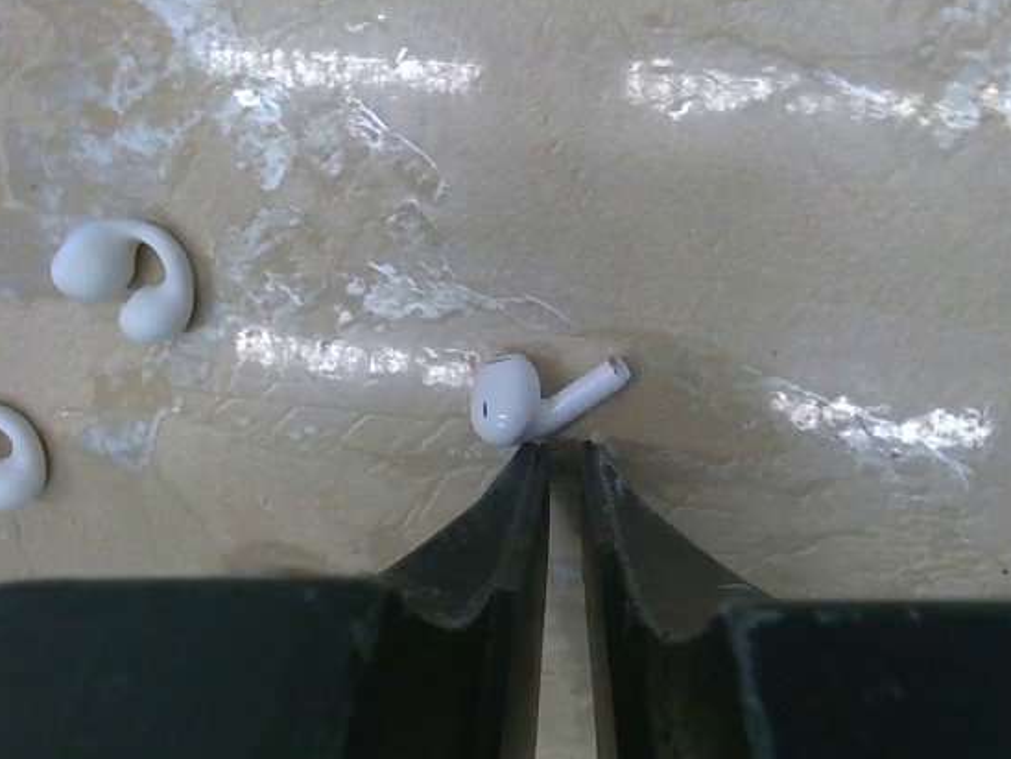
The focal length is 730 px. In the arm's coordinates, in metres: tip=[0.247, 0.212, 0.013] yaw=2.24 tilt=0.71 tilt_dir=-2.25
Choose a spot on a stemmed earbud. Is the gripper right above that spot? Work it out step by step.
Stemmed earbud: pixel (502, 401)
Spot straight below the gripper: (565, 457)
Gap right in the image ≈ -0.011 m
Gap up in the image ≈ 0.013 m
Image right, in the arm's axes = (cos(yaw), sin(yaw)) = (cos(2.24), sin(2.24)) = (-0.620, 0.784)
Image up, in the arm's axes = (-sin(yaw), cos(yaw)) = (-0.784, -0.620)
Move = gap right × image right + gap up × image up = -0.011 × (-0.620, 0.784) + 0.013 × (-0.784, -0.620) = (-0.003, -0.017) m
Goal = tip + move = (0.247, 0.212) + (-0.003, -0.017) = (0.244, 0.195) m
Length of the move = √((-0.003)² + (-0.017)²) = 0.017 m
Lined up (within 0.02 m)? 0.017 < 0.02, so yes
